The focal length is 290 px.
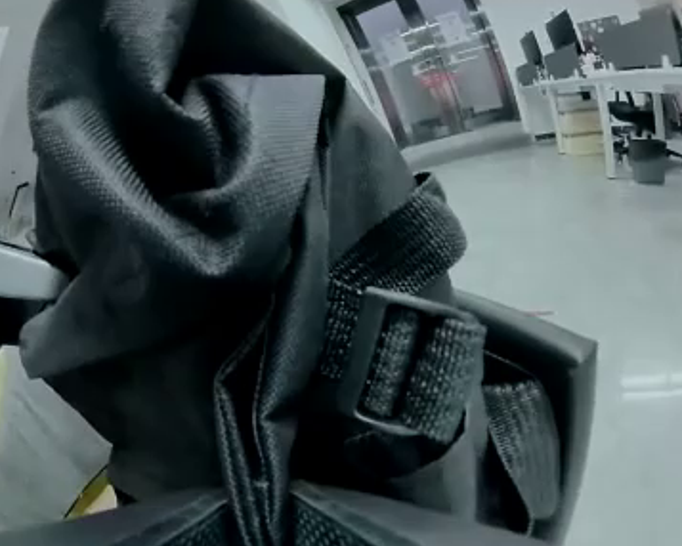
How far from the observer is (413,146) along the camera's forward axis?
4.40 metres

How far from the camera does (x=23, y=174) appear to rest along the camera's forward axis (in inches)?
106.57

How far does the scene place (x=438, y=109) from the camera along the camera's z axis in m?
4.09

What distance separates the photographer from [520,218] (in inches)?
69.09

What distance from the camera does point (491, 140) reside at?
401.4cm

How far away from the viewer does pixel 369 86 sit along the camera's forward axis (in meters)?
3.96

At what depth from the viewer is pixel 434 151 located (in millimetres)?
4292

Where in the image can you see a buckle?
(392, 357)

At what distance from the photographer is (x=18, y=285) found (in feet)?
0.35

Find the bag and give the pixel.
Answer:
(211, 233)
